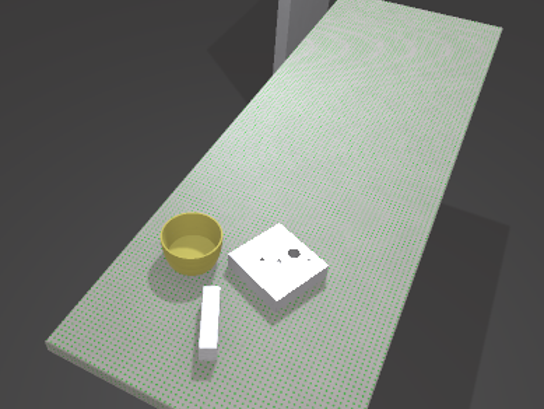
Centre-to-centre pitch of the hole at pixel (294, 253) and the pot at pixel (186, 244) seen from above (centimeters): 18.9 cm
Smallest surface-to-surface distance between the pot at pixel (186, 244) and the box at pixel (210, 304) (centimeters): 4.5 cm
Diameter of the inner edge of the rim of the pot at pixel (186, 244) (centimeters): 10.8 cm
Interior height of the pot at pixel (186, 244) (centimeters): 5.3 cm
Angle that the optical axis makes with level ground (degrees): 45°
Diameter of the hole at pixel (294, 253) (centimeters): 2.4 cm
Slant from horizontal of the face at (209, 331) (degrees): 0°
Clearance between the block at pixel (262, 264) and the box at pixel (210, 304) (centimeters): 5.8 cm
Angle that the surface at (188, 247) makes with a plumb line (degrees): 90°
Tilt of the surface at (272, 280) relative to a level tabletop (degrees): 0°
